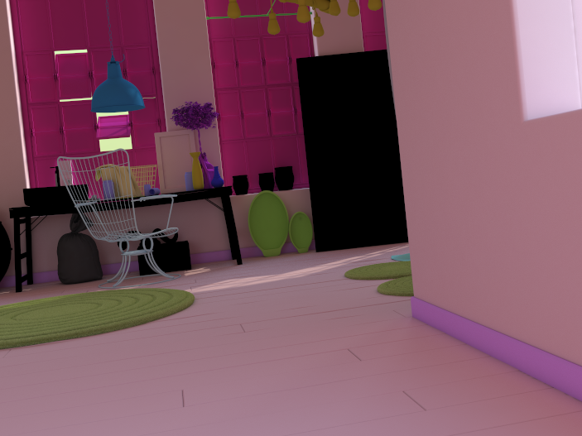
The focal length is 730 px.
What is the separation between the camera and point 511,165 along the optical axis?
8.67ft

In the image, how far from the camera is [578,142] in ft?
7.17

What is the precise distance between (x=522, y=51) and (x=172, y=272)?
5.57 metres

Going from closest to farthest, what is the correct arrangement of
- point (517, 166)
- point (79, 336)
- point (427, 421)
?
1. point (427, 421)
2. point (517, 166)
3. point (79, 336)

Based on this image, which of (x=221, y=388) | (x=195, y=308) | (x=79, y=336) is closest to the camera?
(x=221, y=388)

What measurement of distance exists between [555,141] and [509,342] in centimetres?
87

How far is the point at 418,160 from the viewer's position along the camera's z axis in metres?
3.63

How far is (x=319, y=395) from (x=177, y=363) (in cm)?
100

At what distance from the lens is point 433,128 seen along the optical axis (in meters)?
3.38

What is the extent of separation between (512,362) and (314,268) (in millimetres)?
3883

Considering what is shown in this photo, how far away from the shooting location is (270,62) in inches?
335

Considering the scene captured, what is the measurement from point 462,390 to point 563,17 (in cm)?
137

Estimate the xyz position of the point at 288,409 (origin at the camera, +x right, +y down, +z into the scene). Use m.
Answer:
(-0.01, 0.67, 2.62)

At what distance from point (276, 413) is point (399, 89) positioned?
1916 millimetres

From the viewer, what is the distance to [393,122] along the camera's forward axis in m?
8.22

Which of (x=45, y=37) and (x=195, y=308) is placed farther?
(x=45, y=37)

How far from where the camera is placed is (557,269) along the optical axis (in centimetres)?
240

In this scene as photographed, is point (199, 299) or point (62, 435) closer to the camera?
point (62, 435)

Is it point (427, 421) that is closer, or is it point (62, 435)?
point (427, 421)

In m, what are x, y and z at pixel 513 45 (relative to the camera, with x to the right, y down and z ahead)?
(0.78, -0.60, 2.52)

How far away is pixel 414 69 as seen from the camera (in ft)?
11.6

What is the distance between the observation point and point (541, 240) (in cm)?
248

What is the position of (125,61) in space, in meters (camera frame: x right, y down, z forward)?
(-1.84, -1.74, 8.24)
